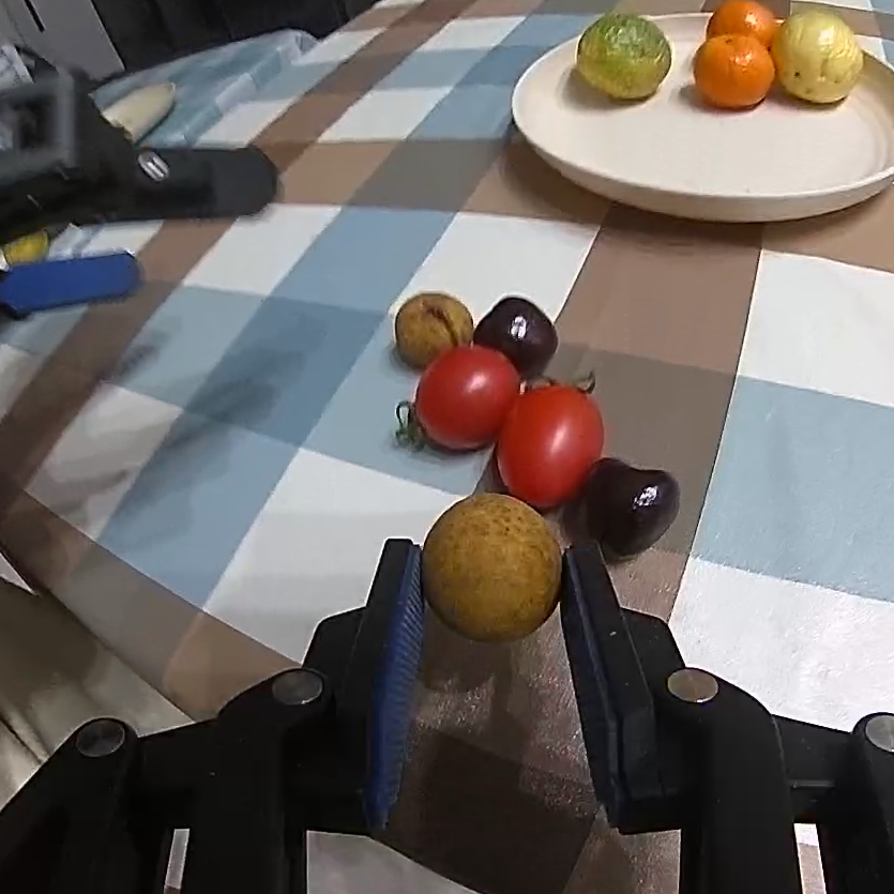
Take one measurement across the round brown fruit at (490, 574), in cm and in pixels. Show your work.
Physical size ≈ 2.8 cm
Edge pixels: (485, 641), (497, 494)
Size in the image = √((497 − 485)² + (641 − 494)²) = 147 px
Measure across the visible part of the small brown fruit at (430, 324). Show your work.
Physical size ≈ 2.9 cm
Edge pixels: (394, 346), (464, 305)
Size in the image = √((464 − 394)² + (346 − 305)²) = 81 px
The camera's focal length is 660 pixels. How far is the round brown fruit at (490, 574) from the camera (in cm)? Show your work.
Distance = focal length × physical size / size in the image = 660 × 2.8 / 147 = 12.6 cm
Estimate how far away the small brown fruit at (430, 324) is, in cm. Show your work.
Distance = focal length × physical size / size in the image = 660 × 2.9 / 81 = 23.6 cm
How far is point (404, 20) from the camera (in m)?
0.527
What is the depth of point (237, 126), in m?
0.456
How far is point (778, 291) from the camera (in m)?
0.226
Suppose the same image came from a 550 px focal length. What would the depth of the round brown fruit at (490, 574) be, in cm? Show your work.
Distance = focal length × physical size / size in the image = 550 × 2.8 / 147 = 10.5 cm
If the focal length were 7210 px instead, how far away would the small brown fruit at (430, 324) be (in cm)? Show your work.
Distance = focal length × physical size / size in the image = 7210 × 2.9 / 81 = 258.1 cm
